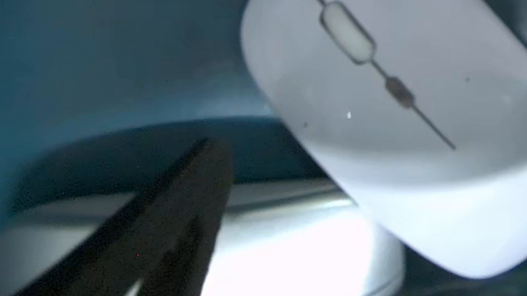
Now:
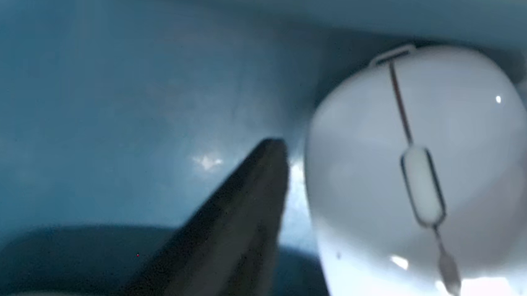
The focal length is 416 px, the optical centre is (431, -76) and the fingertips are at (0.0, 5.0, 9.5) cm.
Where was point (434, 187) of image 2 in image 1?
[358, 30]
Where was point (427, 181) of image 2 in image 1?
[350, 28]
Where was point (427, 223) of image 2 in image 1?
[361, 60]
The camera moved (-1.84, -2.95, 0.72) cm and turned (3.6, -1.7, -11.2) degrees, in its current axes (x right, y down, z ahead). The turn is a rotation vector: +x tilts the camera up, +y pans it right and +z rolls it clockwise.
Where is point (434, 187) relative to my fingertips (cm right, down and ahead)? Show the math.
Same point in image 1: (358, 30)
Lens distortion: small
Corrected for the turn = (358, 30) rotated by (-3.6, 1.7, 11.2) degrees = (348, 42)
Shift in y = 42 - 187 = -145 px
Pixels from centre = 42 - (-76) = 118 px
Depth = (focal length * move down - pixels from centre * move ahead) / shift = (416 * (-2.95) - 118 * 0.72) / (-145) = (-1227.2 - 84.96) / (-145) = -1312.16 / (-145) = 9.0 cm
Right of the camera ~ 0.1 cm
Down from the camera ~ 5.3 cm
From the fingertips = (right, down, depth) - fingertips = (0.1, 5.3, 9.0) - (0.0, 5.0, 9.5) = (0.1, 0.3, -0.5) cm
Between the fingers? yes
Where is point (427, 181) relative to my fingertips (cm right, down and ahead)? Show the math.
Same point in image 1: (350, 28)
Lens distortion: small
Corrected for the turn = (350, 28) rotated by (-3.6, 1.7, 11.2) degrees = (340, 39)
Shift in y = 39 - 181 = -142 px
Pixels from centre = 39 - (-76) = 115 px
Depth = (focal length * move down - pixels from centre * move ahead) / shift = (416 * (-2.95) - 115 * 0.72) / (-142) = (-1227.2 - 82.8) / (-142) = -1310 / (-142) = 9.2 cm
Right of the camera ~ -0.1 cm
Down from the camera ~ 5.4 cm
From the fingertips = (right, down, depth) - fingertips = (-0.1, 5.4, 9.2) - (0.0, 5.0, 9.5) = (-0.1, 0.4, -0.3) cm
Between the fingers? yes
